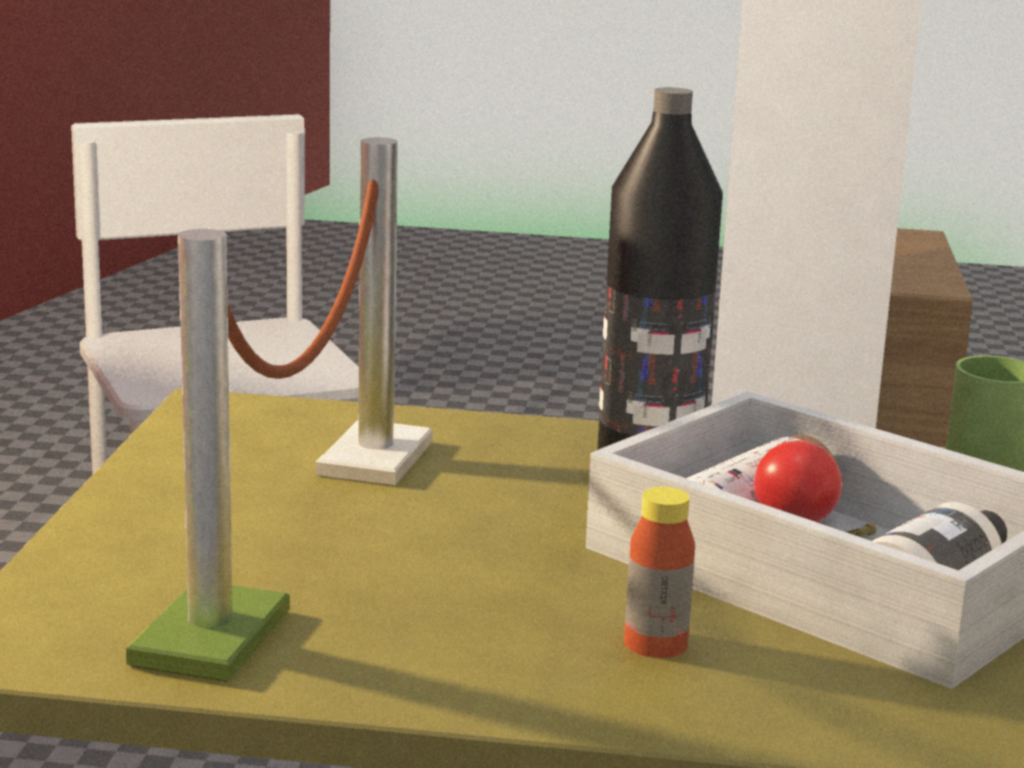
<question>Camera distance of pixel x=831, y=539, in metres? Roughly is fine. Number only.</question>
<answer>1.2</answer>
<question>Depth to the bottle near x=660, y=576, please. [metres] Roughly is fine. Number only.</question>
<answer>1.1</answer>
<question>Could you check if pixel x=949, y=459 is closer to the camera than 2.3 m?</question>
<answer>Yes.</answer>
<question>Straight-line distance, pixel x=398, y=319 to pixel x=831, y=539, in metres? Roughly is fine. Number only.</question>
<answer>3.9</answer>
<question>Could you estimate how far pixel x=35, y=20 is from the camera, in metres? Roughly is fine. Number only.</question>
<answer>4.8</answer>
